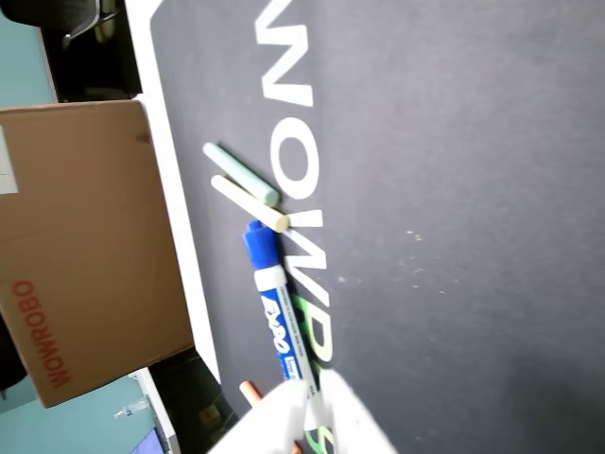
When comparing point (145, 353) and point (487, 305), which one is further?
point (145, 353)

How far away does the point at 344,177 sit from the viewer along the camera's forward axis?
13.4 cm

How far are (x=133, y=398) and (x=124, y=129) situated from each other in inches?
98.28

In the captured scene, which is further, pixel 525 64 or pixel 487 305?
pixel 487 305

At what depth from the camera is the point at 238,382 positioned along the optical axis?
1.086 feet

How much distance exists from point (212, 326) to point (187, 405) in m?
2.270

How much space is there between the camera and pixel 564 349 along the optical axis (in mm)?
83

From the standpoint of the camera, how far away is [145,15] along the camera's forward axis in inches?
11.30

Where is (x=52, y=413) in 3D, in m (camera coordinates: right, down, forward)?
(-1.715, 1.259, 2.235)

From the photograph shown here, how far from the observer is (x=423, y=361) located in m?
0.124

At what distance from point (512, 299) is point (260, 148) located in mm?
139

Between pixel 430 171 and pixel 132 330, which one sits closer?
pixel 430 171

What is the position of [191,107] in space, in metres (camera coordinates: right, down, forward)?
(-0.084, -0.096, 0.254)

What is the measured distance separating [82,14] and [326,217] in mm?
2092

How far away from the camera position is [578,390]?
0.083 meters

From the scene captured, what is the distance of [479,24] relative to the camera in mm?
81

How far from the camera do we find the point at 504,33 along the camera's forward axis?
78 millimetres

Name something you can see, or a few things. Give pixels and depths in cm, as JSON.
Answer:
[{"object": "marker", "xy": [282, 318], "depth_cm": 18.4}, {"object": "cardboard box", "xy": [85, 245], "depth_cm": 45.8}]
